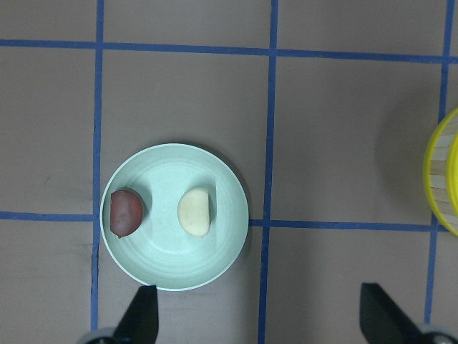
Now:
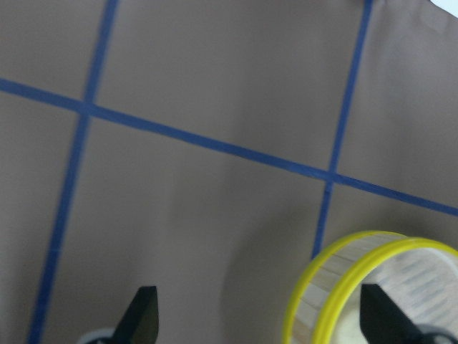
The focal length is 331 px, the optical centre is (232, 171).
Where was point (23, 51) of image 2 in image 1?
[233, 26]
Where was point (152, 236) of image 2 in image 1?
[323, 121]
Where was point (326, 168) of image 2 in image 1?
[441, 54]
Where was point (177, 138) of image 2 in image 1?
[328, 56]
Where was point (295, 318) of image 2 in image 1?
[432, 160]
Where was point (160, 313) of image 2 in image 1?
[337, 168]
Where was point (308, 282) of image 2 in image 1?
[439, 135]
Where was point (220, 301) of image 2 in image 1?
[375, 157]
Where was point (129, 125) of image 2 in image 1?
[297, 55]
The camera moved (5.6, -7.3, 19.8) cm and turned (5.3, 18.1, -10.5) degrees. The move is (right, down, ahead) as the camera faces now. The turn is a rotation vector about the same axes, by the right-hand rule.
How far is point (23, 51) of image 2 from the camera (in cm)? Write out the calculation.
In image 1: (233, 26)
Lens distortion: small
With the camera's turn undone = (233, 26) rotated by (-5.3, -18.1, 10.5) degrees = (152, 50)
Parallax in x = 152 - 23 = 129 px
Pixels from centre = 152 - 232 = -80 px
Depth = (focal length * move right - pixels from centre * move ahead) / parallax = (331 * 5.6 - (-80) * 19.8) / 129 = (1853.6 - (-1584)) / 129 = 3437.6 / 129 = 26.6 cm
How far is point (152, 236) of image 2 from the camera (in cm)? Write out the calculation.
In image 1: (323, 121)
Lens distortion: small
With the camera's turn undone = (323, 121) rotated by (-5.3, -18.1, 10.5) degrees = (221, 161)
Parallax in y = 161 - 236 = -75 px
Pixels from centre = 161 - 171 = -10 px
Depth = (focal length * move down - pixels from centre * move ahead) / parallax = (331 * (-7.3) - (-10) * 19.8) / (-75) = (-2416.3 - (-198)) / (-75) = -2218.3 / (-75) = 29.6 cm
